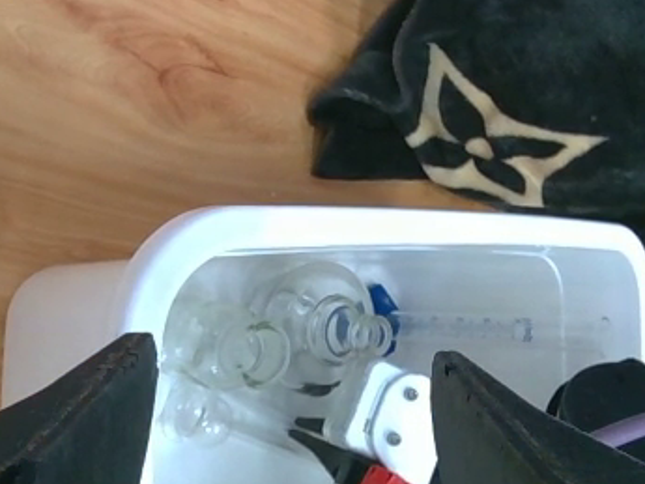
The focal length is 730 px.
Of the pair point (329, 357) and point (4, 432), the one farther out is point (329, 357).
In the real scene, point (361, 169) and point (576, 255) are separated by 0.15 meters, point to point.
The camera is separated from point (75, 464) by 0.09 meters.
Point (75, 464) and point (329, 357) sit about 0.32 meters from each other.
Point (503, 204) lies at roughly 0.56 meters from the camera.
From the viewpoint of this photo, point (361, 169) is 0.50 meters away.
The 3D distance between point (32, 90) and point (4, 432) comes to 0.31 meters.
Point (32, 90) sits 0.37 meters from the camera.
